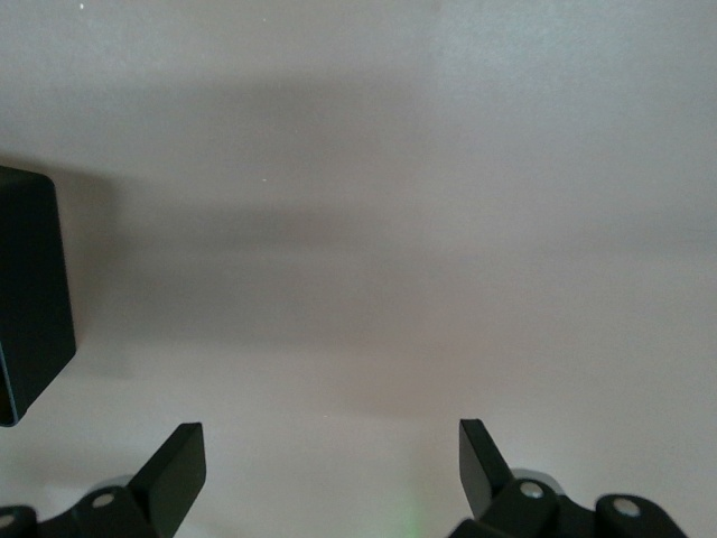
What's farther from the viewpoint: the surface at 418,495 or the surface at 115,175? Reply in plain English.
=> The surface at 418,495, by depth.
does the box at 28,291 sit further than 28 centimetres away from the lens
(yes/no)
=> Yes
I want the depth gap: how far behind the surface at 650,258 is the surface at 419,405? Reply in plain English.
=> By about 9.9 centimetres.
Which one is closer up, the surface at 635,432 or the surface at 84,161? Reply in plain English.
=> The surface at 84,161 is the nearer one.
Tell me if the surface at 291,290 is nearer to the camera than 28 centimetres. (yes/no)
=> No
